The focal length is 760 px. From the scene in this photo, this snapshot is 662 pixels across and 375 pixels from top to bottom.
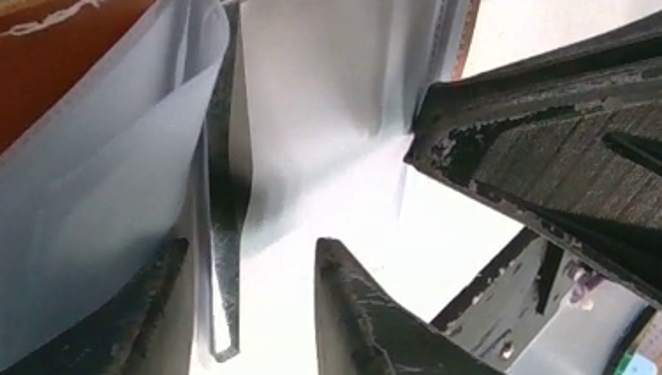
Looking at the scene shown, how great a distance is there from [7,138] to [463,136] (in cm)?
8.6

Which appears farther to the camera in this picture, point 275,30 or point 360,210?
point 360,210

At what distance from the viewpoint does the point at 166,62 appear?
113 mm

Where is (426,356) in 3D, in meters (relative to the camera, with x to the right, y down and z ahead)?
(0.011, 0.020, 0.090)

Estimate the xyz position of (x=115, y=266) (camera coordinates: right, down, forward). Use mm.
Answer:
(-36, 13, 124)

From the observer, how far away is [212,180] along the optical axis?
0.135 meters

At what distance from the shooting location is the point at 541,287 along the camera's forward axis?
0.413m

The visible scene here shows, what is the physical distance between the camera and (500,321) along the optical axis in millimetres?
388

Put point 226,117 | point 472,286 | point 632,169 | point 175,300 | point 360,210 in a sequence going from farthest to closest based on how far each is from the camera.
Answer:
point 472,286, point 360,210, point 632,169, point 226,117, point 175,300

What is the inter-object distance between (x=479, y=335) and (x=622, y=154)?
0.780 feet

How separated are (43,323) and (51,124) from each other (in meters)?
0.034

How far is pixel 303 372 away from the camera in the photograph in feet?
0.792

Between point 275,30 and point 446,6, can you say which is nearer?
point 275,30

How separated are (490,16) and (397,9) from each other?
2.70 inches

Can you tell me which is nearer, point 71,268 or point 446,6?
point 71,268

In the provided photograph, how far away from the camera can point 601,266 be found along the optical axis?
0.157 meters

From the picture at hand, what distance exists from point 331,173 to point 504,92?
4.0 centimetres

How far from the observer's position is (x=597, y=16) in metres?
0.286

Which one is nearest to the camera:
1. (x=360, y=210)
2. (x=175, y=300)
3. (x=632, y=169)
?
(x=175, y=300)

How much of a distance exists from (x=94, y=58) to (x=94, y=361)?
4.5 cm

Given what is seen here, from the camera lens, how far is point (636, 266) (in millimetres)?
159

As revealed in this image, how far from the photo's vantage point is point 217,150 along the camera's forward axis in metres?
0.132

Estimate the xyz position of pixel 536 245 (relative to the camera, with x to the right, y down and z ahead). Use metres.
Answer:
(0.096, 0.027, 0.371)
